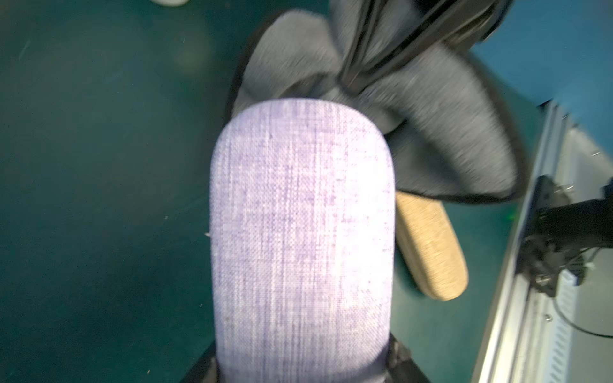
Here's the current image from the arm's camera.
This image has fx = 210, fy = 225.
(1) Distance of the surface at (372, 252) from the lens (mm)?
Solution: 66 mm
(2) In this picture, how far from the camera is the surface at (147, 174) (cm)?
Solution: 20.8 cm
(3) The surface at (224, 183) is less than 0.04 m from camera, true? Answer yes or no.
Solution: no
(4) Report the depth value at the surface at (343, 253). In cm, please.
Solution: 6.4 cm
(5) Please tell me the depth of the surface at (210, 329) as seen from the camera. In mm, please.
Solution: 193 mm
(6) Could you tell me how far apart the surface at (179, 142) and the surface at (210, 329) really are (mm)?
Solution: 174 mm
